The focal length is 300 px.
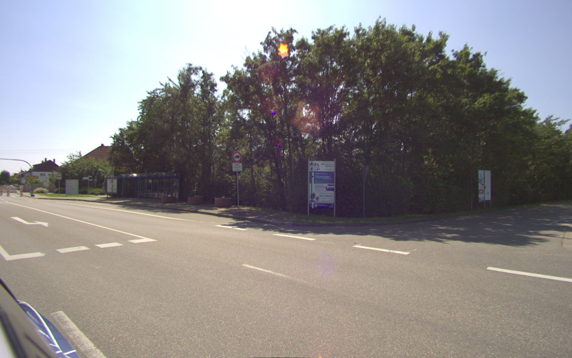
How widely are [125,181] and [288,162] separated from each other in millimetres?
26389

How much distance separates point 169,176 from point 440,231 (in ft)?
82.8

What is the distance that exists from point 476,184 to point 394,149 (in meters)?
10.1

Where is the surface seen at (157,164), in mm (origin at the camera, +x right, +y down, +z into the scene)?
(-12276, -1276, 29492)

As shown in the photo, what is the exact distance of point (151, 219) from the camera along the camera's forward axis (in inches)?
567

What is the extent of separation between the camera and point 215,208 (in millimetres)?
19743

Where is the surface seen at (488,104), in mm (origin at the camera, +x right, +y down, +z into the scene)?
(13379, -4607, 19203)

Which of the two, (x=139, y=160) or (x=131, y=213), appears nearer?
(x=131, y=213)

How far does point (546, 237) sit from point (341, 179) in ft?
26.3

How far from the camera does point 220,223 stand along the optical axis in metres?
12.8

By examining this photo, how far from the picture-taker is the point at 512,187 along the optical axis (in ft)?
110

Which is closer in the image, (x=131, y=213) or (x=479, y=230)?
(x=479, y=230)

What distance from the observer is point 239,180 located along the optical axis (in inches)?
977

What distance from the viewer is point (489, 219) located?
16.5m

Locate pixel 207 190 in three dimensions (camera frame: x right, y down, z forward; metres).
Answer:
(-5.84, 0.99, 23.52)

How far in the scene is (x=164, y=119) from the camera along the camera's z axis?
100ft

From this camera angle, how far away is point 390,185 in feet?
51.5

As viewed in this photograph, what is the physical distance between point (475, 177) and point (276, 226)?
16859mm

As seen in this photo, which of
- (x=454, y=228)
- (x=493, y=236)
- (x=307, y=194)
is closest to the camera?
(x=493, y=236)

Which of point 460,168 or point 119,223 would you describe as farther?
point 460,168

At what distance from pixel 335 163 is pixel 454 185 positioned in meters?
11.4

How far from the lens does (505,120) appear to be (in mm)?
24691

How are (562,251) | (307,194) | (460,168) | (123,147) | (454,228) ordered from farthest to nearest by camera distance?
(123,147) > (460,168) > (307,194) > (454,228) > (562,251)
